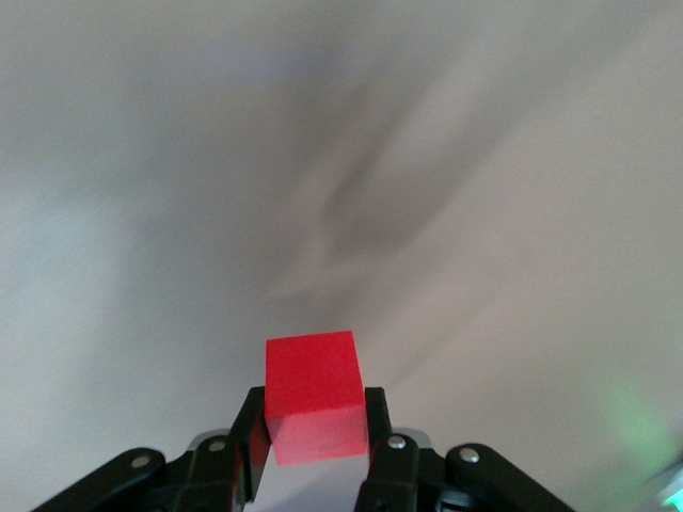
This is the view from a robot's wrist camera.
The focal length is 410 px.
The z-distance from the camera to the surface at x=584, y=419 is 15.3 in.
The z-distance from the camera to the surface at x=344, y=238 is 8.5 in.
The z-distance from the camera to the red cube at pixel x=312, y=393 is 5.8 in.
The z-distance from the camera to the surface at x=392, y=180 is 7.9 in.
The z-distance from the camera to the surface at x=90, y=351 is 9.4 in.
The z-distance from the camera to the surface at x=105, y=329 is 9.1 in.
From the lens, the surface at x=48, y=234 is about 7.5 in away.
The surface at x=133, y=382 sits 10.3 in from the camera.
